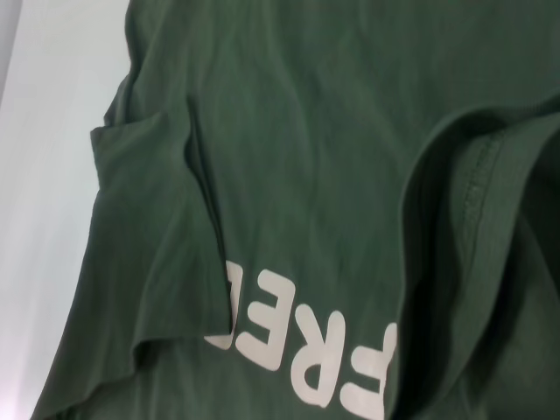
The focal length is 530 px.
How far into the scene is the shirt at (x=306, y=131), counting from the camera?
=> 314 mm.
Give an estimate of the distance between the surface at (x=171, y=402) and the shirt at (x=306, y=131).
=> 201 mm.
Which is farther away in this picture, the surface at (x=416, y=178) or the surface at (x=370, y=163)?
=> The surface at (x=370, y=163).
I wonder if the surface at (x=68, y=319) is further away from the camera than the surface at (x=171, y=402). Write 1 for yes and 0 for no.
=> 1
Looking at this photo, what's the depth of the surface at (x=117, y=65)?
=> 493 mm.
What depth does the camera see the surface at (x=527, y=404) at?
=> 209 mm.
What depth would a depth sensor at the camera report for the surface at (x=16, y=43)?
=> 700 mm.
